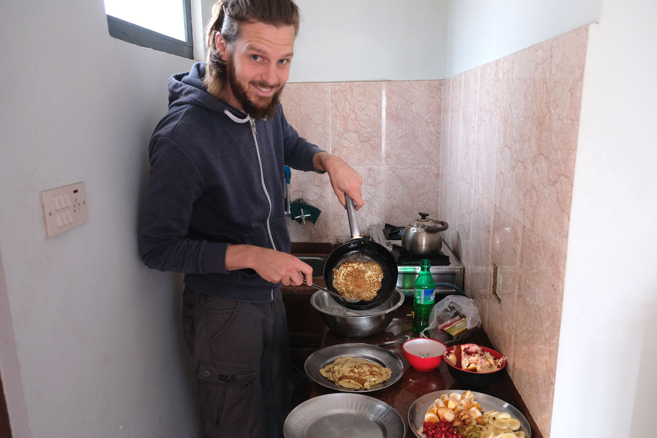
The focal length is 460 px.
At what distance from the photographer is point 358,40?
2.35 meters

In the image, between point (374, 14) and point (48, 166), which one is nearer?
point (48, 166)

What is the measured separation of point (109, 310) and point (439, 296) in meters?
1.19

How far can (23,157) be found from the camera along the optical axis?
89 centimetres

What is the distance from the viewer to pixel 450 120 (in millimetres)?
2129

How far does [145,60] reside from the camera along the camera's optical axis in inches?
57.4

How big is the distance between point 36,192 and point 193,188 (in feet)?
1.26

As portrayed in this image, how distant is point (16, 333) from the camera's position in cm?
87

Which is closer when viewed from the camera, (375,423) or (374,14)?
(375,423)

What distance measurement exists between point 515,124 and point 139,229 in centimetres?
111

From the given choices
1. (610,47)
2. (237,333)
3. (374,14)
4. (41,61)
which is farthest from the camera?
(374,14)

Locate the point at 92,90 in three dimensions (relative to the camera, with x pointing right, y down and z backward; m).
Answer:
(-0.58, -0.32, -1.13)

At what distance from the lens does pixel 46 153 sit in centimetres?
95

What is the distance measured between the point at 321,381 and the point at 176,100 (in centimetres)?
92

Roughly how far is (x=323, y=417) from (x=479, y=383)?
0.41 meters

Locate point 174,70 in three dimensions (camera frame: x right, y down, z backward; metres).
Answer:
(-0.58, -0.56, -1.73)

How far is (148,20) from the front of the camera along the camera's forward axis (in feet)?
5.50

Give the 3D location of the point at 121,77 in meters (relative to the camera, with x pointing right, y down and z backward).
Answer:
(-0.58, -0.40, -1.29)

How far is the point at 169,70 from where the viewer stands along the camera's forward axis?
1.67 metres

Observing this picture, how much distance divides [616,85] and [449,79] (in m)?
1.46

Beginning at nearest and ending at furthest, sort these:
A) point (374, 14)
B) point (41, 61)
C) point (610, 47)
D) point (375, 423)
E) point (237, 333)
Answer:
point (610, 47)
point (41, 61)
point (375, 423)
point (237, 333)
point (374, 14)

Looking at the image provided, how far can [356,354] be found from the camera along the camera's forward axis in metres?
1.46

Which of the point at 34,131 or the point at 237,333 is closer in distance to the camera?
the point at 34,131
